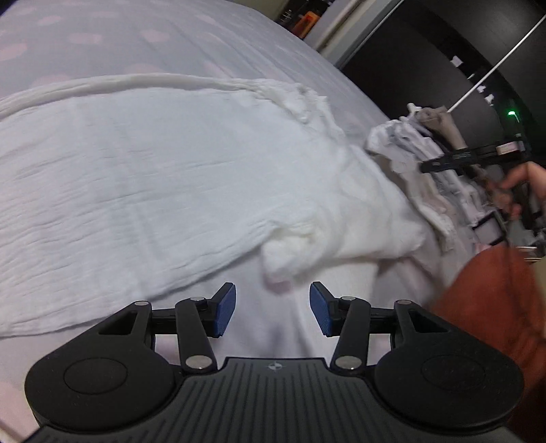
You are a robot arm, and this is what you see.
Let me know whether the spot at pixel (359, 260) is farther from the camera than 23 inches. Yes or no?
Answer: no
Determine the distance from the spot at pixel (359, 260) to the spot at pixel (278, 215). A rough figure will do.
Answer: approximately 4 inches
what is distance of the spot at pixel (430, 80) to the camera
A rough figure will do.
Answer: approximately 51 inches
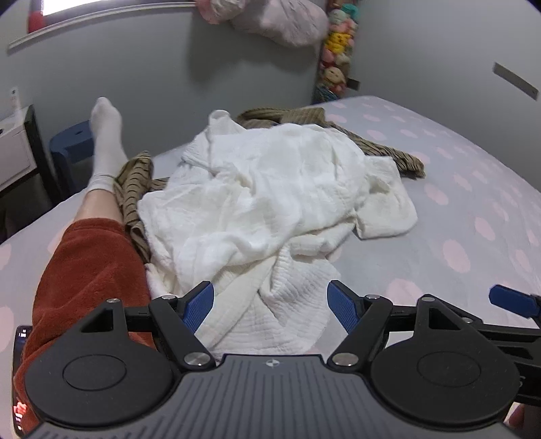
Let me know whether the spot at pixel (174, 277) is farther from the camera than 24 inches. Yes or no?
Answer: no
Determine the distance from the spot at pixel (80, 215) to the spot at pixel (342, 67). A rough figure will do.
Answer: approximately 90 inches
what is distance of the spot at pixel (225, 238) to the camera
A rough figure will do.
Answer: approximately 10 inches
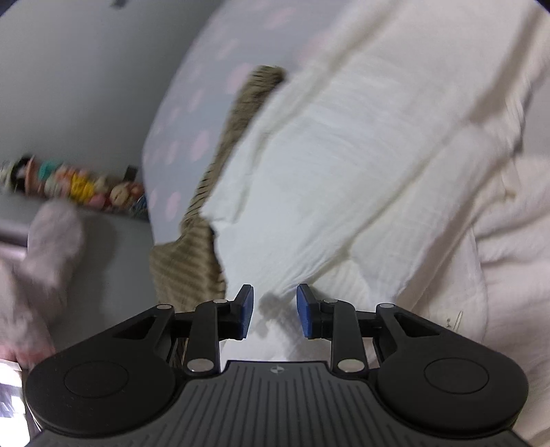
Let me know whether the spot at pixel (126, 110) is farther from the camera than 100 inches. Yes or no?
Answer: no
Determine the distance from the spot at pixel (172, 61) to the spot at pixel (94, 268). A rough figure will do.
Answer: approximately 54 inches
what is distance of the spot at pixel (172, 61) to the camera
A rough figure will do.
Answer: approximately 51 inches
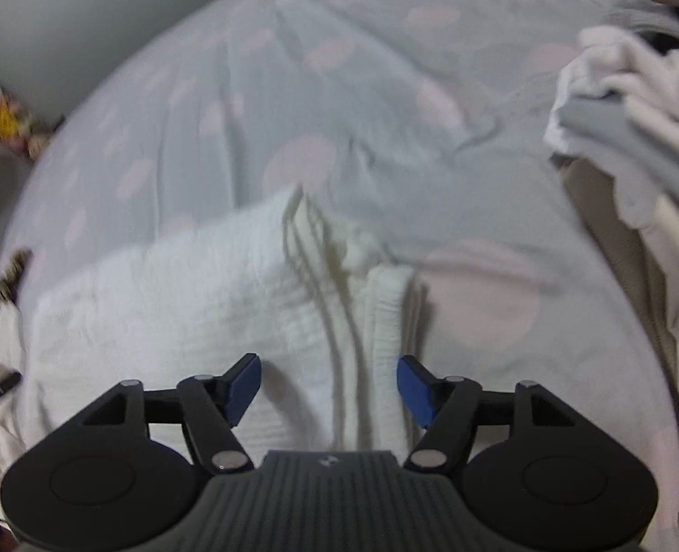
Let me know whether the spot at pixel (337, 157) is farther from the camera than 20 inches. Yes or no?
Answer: no
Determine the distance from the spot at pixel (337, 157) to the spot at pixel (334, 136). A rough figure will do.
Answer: approximately 1 inch
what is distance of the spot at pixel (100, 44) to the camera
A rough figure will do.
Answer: approximately 41 inches
